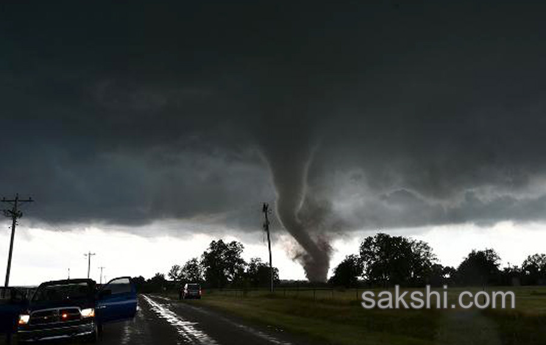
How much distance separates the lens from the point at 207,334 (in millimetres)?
18145

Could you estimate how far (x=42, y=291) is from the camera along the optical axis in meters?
17.6

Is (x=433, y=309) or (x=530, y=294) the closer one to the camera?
(x=433, y=309)

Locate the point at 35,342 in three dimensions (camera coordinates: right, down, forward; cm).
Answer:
(-680, 486, 1569)

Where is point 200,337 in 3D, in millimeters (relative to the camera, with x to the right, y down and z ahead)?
(-2308, 5227, 17347)

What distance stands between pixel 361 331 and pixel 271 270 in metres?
49.6

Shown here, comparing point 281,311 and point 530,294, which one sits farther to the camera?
point 530,294

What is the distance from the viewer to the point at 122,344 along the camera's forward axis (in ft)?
52.6

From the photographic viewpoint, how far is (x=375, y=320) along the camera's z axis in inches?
968

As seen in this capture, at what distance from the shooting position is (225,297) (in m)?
70.8

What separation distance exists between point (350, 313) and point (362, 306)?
12.9 ft

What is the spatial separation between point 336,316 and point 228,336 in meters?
11.1

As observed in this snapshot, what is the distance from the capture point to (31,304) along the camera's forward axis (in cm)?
1647

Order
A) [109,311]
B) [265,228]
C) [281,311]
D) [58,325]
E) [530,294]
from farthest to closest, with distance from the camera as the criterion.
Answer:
[265,228] → [530,294] → [281,311] → [109,311] → [58,325]

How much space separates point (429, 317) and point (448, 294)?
107ft

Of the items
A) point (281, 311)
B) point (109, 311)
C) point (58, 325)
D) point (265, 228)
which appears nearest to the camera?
point (58, 325)

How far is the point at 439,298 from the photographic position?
3952cm

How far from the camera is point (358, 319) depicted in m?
25.4

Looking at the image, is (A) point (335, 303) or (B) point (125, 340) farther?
(A) point (335, 303)

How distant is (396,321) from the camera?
22999 mm

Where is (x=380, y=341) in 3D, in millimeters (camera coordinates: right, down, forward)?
(3301, 5174, 16794)

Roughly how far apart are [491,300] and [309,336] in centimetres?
2179

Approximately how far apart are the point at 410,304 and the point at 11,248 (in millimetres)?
42214
